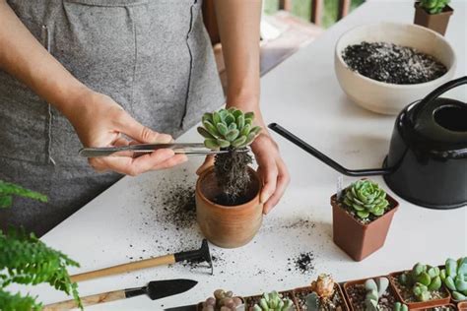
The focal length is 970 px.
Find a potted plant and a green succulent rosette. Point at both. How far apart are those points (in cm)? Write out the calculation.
Potted plant: pixel (229, 180), depth ≈ 122.0 cm
Green succulent rosette: pixel (229, 129), depth ≈ 117.0 cm
Offset in the image plane ≈ 6.3 cm
Depth offset = 122.0 - 117.0 = 5.0 cm
Distance = sqrt(offset in the image plane^2 + depth offset^2) = sqrt(6.3^2 + 5.0^2) = 8.0 cm
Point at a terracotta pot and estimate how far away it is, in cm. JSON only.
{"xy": [228, 216], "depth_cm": 122.1}
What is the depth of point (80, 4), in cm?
134.7
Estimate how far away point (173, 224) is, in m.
1.31
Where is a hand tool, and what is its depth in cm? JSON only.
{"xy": [151, 263], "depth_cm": 124.0}
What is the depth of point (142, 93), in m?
1.47
